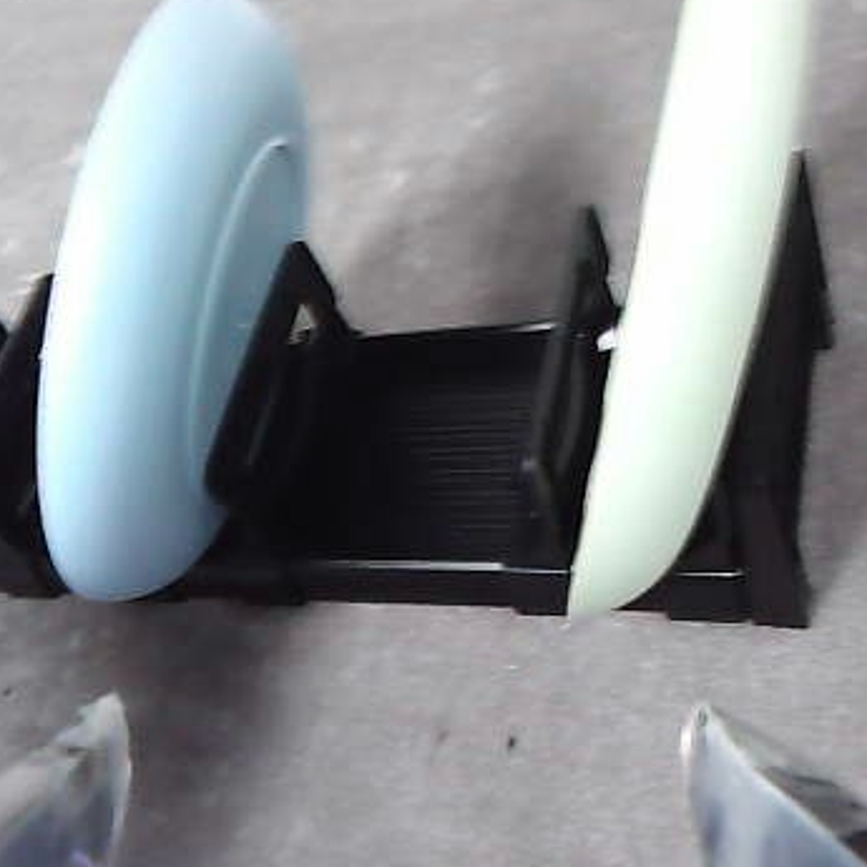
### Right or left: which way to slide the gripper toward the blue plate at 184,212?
left

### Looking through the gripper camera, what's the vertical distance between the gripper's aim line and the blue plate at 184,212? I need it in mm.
41 mm up

